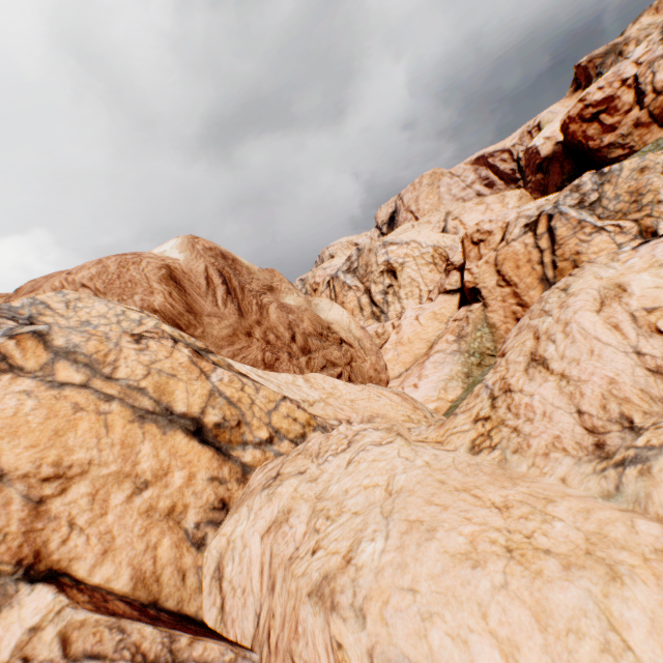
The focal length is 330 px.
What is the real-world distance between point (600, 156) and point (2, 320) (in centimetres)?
6690

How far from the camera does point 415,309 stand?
2744cm

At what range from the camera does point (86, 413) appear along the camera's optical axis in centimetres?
575

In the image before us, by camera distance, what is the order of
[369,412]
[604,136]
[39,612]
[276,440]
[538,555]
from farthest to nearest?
[604,136] → [369,412] → [276,440] → [39,612] → [538,555]

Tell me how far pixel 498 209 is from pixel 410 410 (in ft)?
153

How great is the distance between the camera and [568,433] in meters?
4.07

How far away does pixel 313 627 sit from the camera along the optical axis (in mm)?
3078

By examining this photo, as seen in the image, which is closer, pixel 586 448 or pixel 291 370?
pixel 586 448

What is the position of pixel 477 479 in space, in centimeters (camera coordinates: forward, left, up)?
(395, -173, -176)

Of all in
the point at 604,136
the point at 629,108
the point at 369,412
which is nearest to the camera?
the point at 369,412

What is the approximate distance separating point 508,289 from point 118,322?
20309mm

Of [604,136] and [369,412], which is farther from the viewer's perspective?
[604,136]

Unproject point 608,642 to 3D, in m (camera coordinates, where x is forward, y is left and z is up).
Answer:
(2.10, -1.76, -1.97)

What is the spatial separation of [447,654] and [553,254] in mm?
20460

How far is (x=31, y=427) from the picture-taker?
5137 mm

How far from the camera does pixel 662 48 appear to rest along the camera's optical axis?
4141 cm

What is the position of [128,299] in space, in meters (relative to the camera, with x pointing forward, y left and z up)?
(11.12, 6.79, 1.06)

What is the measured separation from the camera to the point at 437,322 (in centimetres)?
2511

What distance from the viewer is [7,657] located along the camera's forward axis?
11.2 feet

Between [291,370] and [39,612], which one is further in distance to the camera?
[291,370]

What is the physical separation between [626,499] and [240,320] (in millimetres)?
12369

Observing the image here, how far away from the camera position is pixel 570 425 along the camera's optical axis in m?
4.10

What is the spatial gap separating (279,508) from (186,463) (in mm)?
2393
